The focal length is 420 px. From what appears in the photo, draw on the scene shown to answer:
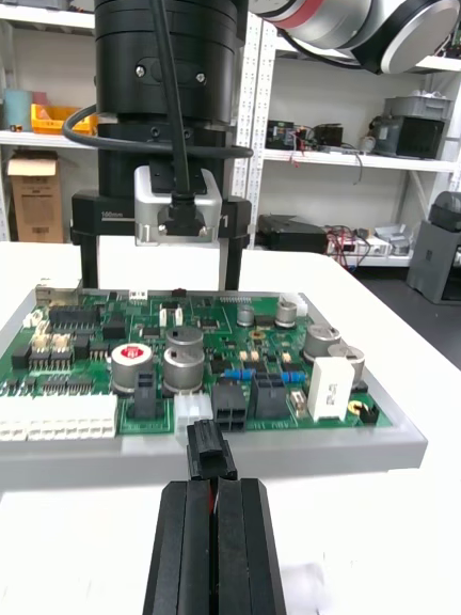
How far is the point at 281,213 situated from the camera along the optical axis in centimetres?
293.2

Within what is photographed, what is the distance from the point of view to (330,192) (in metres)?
2.921

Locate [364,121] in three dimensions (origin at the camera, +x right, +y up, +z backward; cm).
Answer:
(93.0, 129.7, -289.0)

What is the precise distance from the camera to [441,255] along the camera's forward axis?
8.495 feet

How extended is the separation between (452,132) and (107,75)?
301.9 cm

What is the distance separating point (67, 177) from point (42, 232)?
374 mm

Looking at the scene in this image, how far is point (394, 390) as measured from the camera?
0.479 metres

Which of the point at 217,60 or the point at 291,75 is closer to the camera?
the point at 217,60

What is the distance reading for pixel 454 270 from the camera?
2.619 metres

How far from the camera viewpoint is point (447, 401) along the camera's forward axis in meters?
0.466

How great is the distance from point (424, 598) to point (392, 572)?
2.1cm

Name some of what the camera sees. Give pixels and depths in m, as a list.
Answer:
- black header [228,403]: 0.165 m

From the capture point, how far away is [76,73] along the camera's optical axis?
236.3 centimetres

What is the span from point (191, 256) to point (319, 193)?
2.287 meters

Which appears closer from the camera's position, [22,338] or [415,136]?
[22,338]

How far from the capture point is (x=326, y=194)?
9.591 feet

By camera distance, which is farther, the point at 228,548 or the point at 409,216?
the point at 409,216

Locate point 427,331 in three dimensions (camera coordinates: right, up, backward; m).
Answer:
(1.038, -0.126, -2.215)
